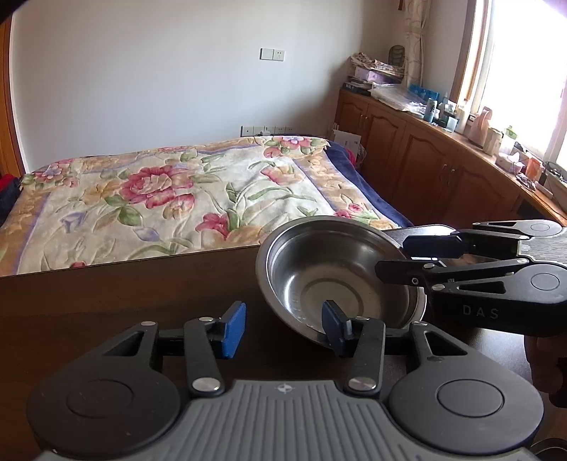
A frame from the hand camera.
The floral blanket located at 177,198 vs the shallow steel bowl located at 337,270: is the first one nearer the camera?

No

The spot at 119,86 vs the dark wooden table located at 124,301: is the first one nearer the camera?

No

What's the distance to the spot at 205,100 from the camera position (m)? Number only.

1.505

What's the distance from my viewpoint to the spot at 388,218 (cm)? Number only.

81.9

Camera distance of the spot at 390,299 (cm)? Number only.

18.9

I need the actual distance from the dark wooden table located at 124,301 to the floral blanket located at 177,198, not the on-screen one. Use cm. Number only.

62.0

